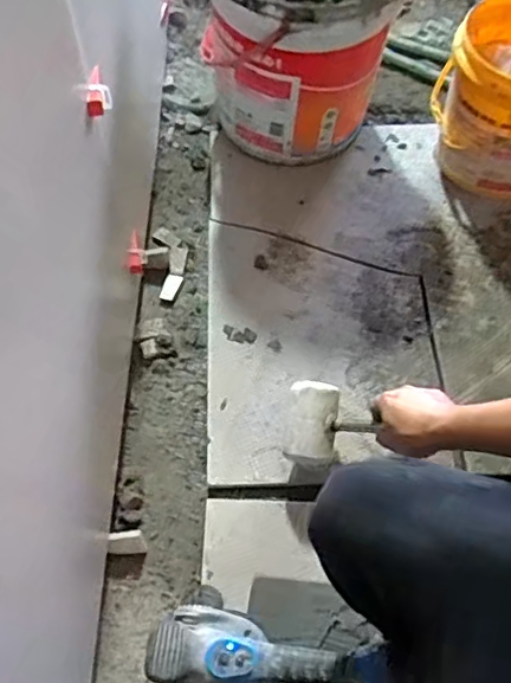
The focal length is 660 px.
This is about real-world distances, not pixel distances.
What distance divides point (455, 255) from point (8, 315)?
71.4 centimetres

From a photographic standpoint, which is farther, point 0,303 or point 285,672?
point 0,303

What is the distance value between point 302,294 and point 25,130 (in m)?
0.482

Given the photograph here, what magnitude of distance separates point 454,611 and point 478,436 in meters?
0.165

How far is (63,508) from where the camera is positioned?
85.2 centimetres

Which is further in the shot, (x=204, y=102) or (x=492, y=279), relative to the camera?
(x=204, y=102)

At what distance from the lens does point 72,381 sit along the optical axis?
89.8cm

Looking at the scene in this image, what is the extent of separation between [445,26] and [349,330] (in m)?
0.753

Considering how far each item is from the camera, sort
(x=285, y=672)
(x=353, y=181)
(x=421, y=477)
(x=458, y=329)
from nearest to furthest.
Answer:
(x=421, y=477), (x=285, y=672), (x=458, y=329), (x=353, y=181)

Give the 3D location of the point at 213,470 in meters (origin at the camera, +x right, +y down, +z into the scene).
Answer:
(-0.058, 0.180, 0.914)

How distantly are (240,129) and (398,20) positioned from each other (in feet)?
1.428

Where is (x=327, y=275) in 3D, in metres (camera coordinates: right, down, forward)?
(0.117, -0.108, 1.086)

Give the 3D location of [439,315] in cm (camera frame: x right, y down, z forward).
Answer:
(29.0, -4.1, 104.8)

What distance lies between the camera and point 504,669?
1.782ft

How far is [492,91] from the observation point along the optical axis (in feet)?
3.265

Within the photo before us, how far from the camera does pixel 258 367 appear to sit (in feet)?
3.256

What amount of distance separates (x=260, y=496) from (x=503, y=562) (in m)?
0.414

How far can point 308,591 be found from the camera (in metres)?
0.817

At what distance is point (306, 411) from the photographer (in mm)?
844

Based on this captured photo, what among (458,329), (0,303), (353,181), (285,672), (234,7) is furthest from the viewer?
(353,181)

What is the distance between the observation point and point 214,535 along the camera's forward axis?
0.859 meters

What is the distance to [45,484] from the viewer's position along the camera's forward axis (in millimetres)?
857

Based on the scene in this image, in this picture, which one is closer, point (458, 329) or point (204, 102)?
point (458, 329)
